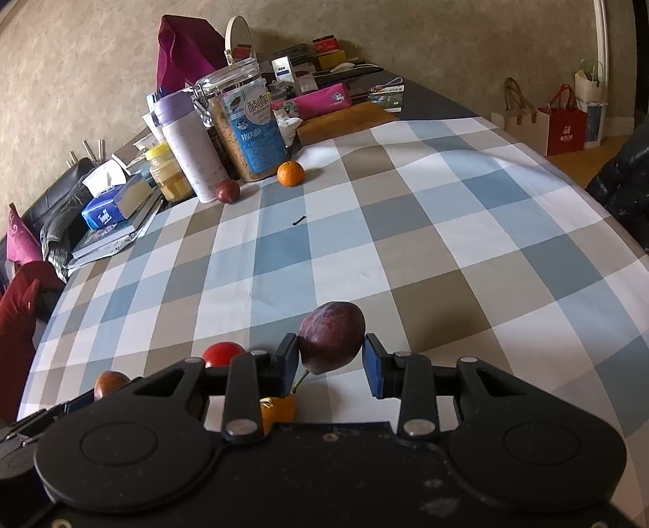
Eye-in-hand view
To grasp the orange at <289, 173>, what opening width is needed, in inches? -> roughly 1.5 in
How much is the distance from the red tomato at <217, 354> to the orange at <289, 173>, in inches? -> roughly 10.7 in
whats closer to the camera the red tomato or the bottle at <183, 129> -> the red tomato
